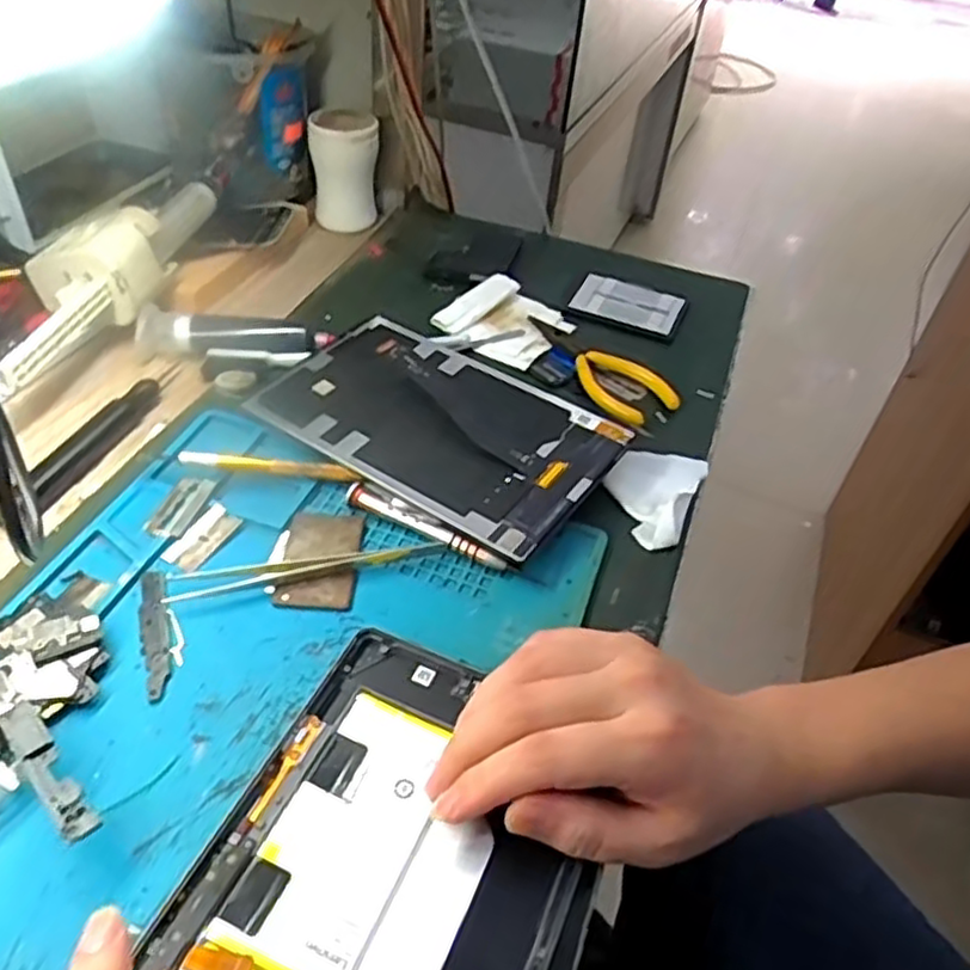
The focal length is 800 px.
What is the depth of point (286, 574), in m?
0.394
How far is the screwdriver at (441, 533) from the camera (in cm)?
41.6
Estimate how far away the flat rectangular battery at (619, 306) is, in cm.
59.7
